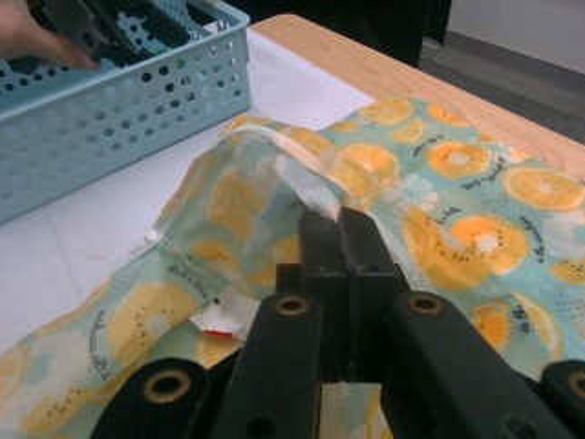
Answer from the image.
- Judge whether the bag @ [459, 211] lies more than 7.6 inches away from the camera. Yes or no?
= Yes.
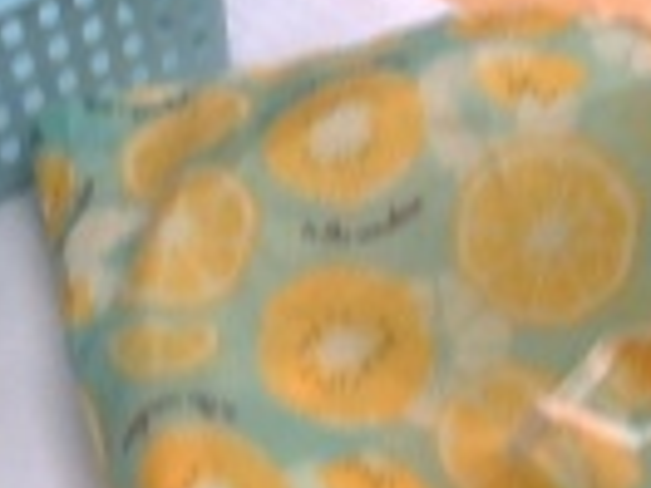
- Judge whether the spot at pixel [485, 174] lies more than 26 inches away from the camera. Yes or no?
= No.
